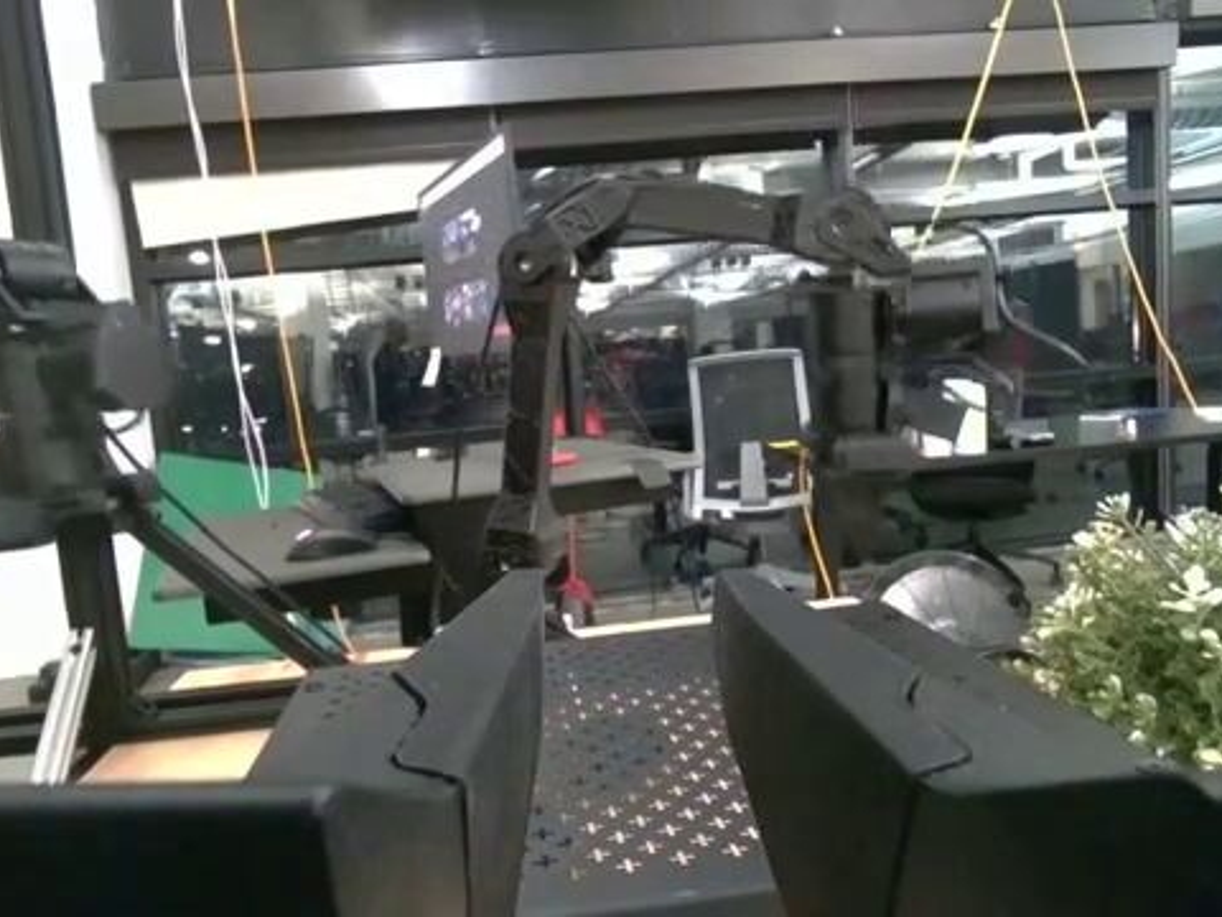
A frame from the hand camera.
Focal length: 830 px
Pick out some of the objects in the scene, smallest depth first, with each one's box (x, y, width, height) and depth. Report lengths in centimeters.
black perforated metal plate: [277, 627, 502, 290]; 27.4 cm
gray desk: [153, 507, 282, 115]; 114.4 cm
black computer mouse: [285, 530, 92, 33]; 119.9 cm
green panel: [130, 453, 176, 204]; 340.3 cm
gray office chair: [642, 349, 168, 237]; 351.0 cm

